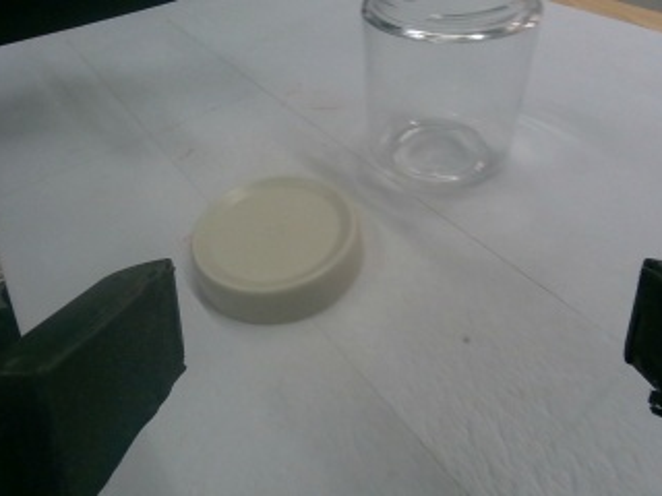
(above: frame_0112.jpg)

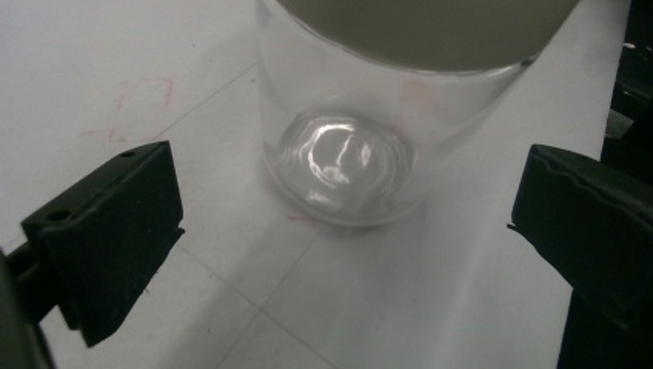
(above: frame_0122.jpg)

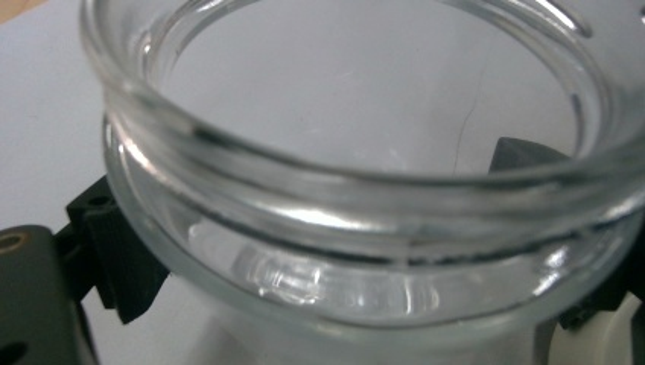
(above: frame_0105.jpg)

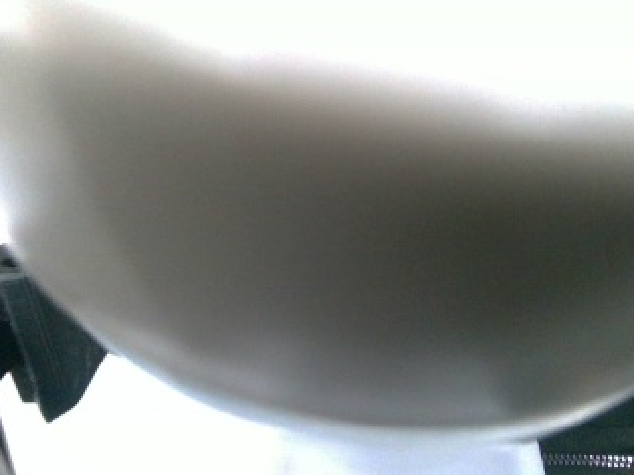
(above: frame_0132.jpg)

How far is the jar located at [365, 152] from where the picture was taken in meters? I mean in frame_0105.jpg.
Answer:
0.165 metres
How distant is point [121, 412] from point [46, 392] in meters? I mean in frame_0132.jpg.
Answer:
0.106 metres
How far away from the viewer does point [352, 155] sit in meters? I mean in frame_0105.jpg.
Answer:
0.163 metres
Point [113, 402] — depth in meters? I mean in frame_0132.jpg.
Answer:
0.167 metres
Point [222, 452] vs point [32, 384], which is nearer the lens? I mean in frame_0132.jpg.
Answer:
Point [32, 384]
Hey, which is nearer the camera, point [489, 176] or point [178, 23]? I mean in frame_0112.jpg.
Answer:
Point [489, 176]
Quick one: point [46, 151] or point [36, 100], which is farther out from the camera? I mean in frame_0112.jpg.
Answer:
Point [36, 100]
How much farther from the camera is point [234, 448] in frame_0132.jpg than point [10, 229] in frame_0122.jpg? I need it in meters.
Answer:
0.032 metres
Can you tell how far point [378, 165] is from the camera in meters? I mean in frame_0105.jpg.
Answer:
0.160 metres
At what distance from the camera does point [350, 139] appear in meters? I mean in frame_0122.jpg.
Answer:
0.180 metres
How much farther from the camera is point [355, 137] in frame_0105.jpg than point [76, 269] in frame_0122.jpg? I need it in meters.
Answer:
0.114 metres
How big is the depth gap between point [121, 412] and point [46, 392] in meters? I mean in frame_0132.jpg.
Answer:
0.093 metres
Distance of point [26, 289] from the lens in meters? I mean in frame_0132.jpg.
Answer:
0.068 metres
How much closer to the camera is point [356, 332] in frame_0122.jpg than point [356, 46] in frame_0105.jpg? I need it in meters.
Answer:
0.088 metres
